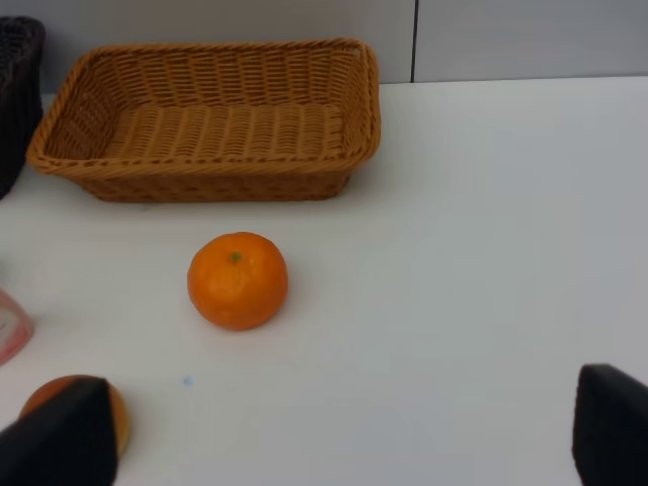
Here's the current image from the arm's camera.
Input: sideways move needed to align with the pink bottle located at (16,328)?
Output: 0.230 m left
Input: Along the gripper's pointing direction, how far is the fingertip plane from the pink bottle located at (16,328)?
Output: 0.301 m
